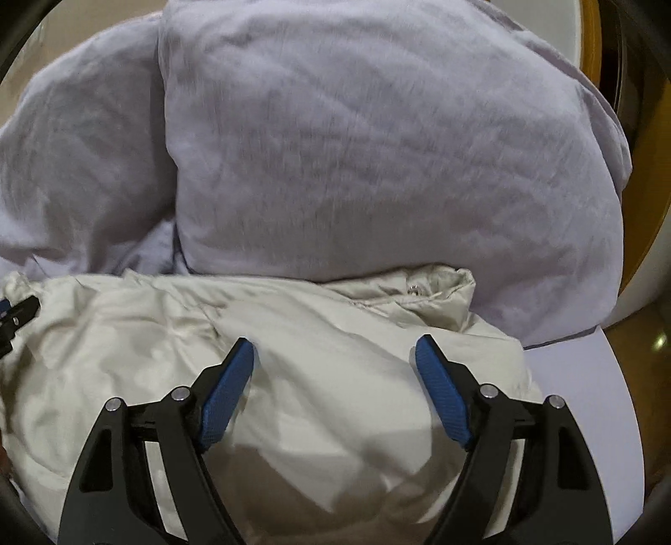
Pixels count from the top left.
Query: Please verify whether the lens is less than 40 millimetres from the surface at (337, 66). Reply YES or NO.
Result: NO
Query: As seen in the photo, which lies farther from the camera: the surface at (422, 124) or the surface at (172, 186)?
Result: the surface at (172, 186)
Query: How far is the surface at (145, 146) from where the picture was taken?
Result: 147 millimetres
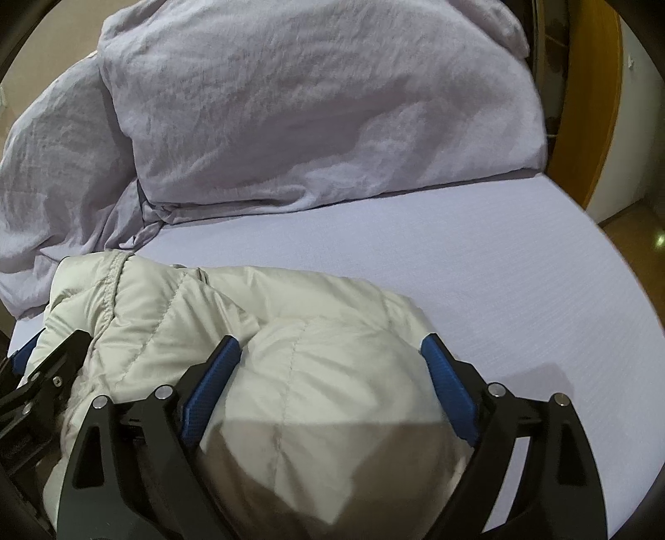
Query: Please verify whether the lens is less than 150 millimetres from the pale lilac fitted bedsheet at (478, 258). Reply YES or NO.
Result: NO
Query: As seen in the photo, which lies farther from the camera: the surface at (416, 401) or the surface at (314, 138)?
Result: the surface at (314, 138)
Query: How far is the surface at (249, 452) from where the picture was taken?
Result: 62 millimetres
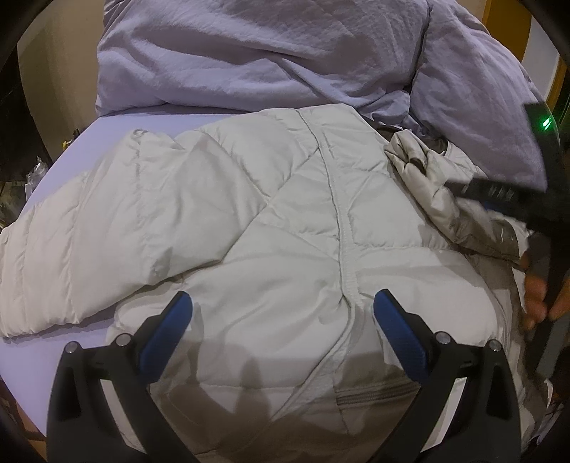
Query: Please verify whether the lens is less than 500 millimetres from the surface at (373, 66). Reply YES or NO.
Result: YES
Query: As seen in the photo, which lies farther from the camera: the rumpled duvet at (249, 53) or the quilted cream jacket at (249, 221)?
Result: the rumpled duvet
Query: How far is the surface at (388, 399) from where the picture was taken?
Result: 82 millimetres
